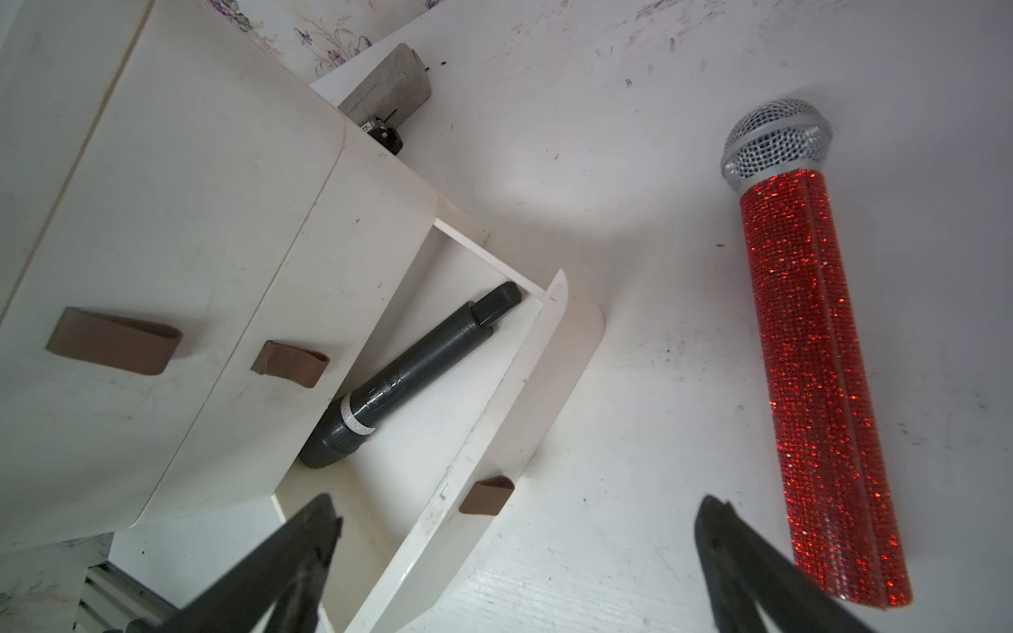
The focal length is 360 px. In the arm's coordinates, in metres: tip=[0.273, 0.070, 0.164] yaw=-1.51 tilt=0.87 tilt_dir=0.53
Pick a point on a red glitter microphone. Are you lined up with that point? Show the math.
Red glitter microphone: pixel (812, 373)
Spot straight below the gripper: (626, 465)
Error right in the picture ≈ 0.096 m
Error up in the picture ≈ 0.046 m
Picture right, in the arm's axes = (cos(yaw), sin(yaw)) = (cos(-1.51), sin(-1.51)) = (0.061, -0.998)
Picture up, in the arm's axes = (-sin(yaw), cos(yaw)) = (0.998, 0.061)
Move = error right * picture right + error up * picture up = 0.096 * (0.061, -0.998) + 0.046 * (0.998, 0.061) = (0.052, -0.093) m
New position = tip + move = (0.273, 0.070) + (0.052, -0.093) = (0.325, -0.023) m
Length of the move = sqrt(0.052^2 + (-0.093)^2) = 0.107 m
Lined up (within 0.02 m)? 0.107 >= 0.02, so no
